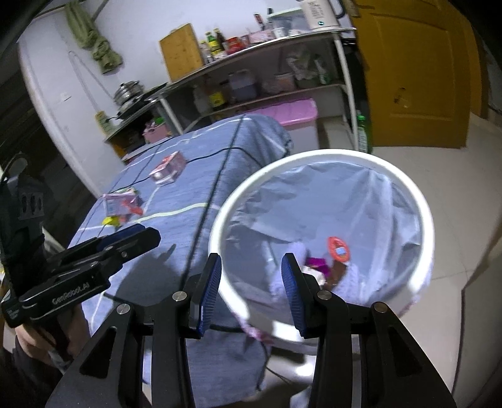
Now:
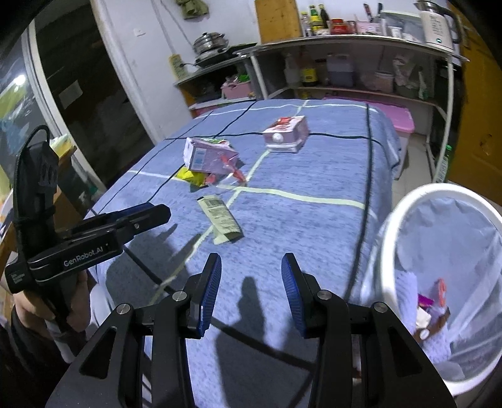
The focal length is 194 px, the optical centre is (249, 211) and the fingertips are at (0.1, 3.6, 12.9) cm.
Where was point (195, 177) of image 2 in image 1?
[114, 220]
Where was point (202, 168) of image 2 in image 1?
[115, 213]
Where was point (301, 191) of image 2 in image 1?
[171, 209]
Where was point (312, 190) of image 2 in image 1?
[177, 206]
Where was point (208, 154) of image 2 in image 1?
[116, 202]
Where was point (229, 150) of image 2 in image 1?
[130, 195]
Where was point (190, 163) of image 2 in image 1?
[107, 211]
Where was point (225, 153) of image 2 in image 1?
[127, 198]
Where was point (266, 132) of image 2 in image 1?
[151, 174]
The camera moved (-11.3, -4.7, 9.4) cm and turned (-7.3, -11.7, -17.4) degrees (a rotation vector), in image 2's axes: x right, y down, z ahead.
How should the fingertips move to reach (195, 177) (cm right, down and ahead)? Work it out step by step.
Match in image 1: (114, 220)
Lens distortion: too large to triangulate
Depth by eye ≈ 26.8 cm
Right of the camera ≈ -7.7 cm
Down from the camera ≈ -4.9 cm
Offset = (right, down, depth) - fingertips = (-7.7, -4.9, 26.8) - (0.1, 3.6, 12.9) = (-7.8, -8.5, 13.9) cm
Between the fingers? no
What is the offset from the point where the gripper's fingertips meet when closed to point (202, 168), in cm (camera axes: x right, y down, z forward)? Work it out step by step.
Match in image 1: (115, 213)
Lens distortion: too large to triangulate
Depth by eye ≈ 25.8 cm
Right of the camera ≈ -6.5 cm
Down from the camera ≈ -6.0 cm
Offset = (right, down, depth) - fingertips = (-6.5, -6.0, 25.8) - (0.1, 3.6, 12.9) = (-6.6, -9.6, 12.9) cm
Between the fingers? no
